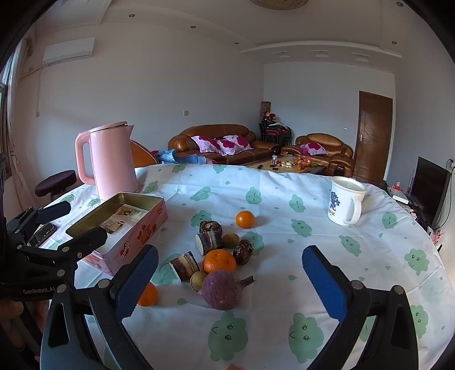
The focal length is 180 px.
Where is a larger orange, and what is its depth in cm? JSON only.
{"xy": [217, 258], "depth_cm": 22.9}
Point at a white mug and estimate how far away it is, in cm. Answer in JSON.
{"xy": [348, 193], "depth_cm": 32.0}
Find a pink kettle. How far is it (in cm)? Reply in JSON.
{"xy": [114, 174], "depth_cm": 41.2}
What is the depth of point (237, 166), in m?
0.534
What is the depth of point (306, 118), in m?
3.742
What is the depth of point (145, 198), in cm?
38.4
